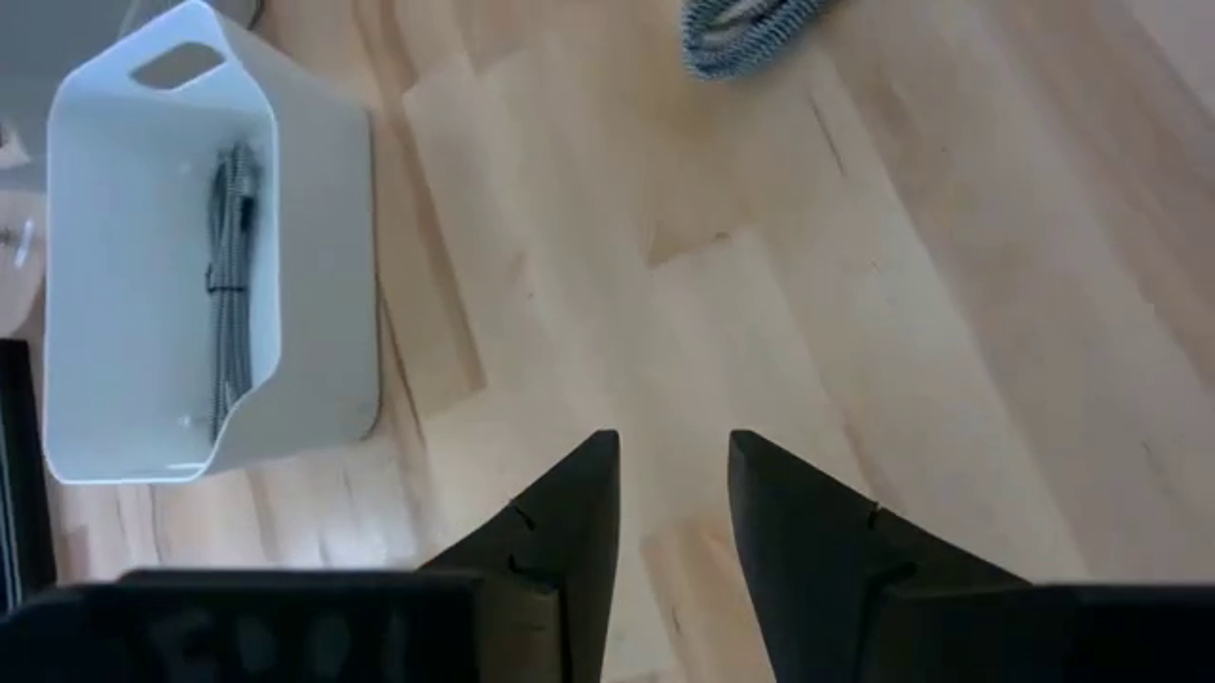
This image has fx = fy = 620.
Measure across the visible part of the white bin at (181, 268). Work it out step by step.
Actual size: about 15.3 cm
Opposite edges: (48, 242), (373, 242)
Apparent size = 373 - 48 = 325 px
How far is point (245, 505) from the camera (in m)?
0.341
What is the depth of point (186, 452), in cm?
31.9
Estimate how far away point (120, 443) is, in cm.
30.2
